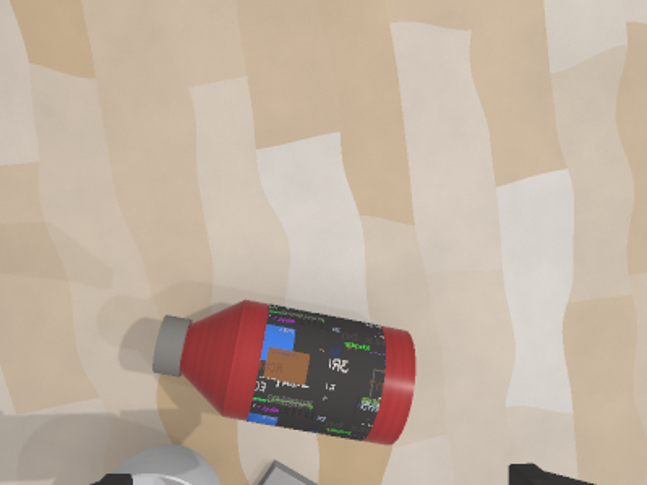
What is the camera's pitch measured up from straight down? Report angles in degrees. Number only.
7
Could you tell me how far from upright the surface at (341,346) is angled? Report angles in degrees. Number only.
45
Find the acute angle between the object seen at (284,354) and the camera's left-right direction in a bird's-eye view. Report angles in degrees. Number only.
12
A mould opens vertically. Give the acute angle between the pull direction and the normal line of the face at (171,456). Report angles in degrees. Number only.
81
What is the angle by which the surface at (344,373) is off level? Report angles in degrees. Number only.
20
